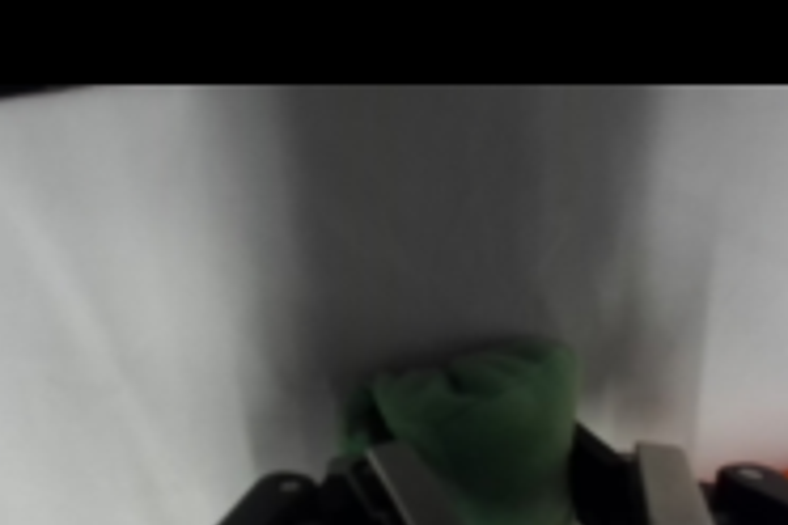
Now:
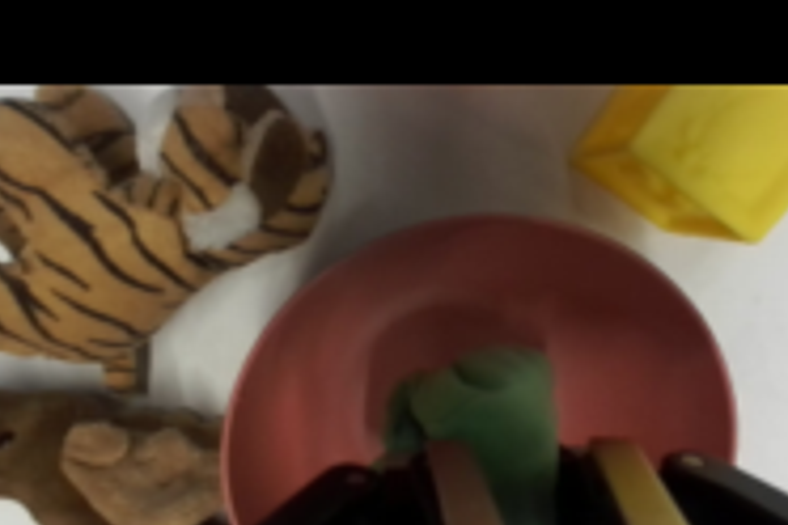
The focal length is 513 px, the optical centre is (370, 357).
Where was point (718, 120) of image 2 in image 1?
out of view
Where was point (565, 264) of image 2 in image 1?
out of view
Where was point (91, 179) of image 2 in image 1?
out of view
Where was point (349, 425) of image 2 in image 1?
out of view
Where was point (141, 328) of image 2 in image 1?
out of view
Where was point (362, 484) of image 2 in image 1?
on the gripper
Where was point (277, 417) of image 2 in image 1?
out of view
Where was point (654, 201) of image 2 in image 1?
out of view
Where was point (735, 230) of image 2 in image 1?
out of view
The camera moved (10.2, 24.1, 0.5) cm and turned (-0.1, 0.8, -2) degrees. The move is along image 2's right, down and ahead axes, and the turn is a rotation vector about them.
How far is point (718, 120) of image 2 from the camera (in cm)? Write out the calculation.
In image 1: out of view, so can't triangulate
Estimated depth: about 15.7 cm
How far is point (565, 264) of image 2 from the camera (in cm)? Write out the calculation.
In image 1: out of view, so can't triangulate
Estimated depth: about 17.5 cm
